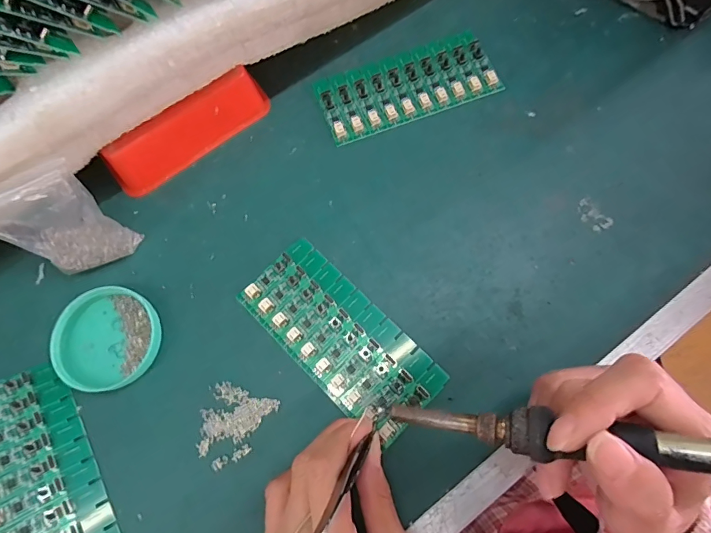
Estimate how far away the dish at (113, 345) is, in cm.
27.5
